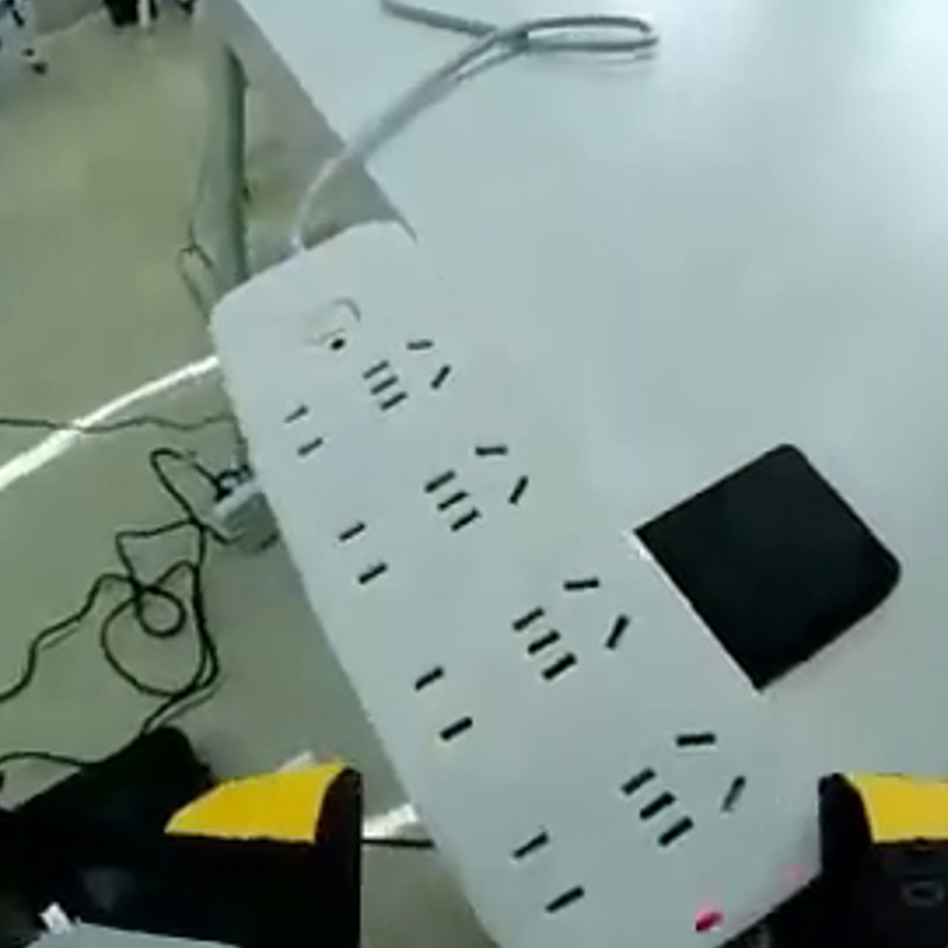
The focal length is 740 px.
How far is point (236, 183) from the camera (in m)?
0.924
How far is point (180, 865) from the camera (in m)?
0.072
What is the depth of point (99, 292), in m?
1.352
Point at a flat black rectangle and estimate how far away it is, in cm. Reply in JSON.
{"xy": [764, 561], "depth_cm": 17.5}
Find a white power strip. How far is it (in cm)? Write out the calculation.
Position in the image: (494, 652)
Opposite edges: (363, 704), (614, 519)
Size in pixels = sqrt((614 - 363)^2 + (704 - 519)^2) = 312 px
True size: about 6.9 cm
Depth = focal length * true size / size in pixels = 740 * 6.9 / 312 = 16.4 cm
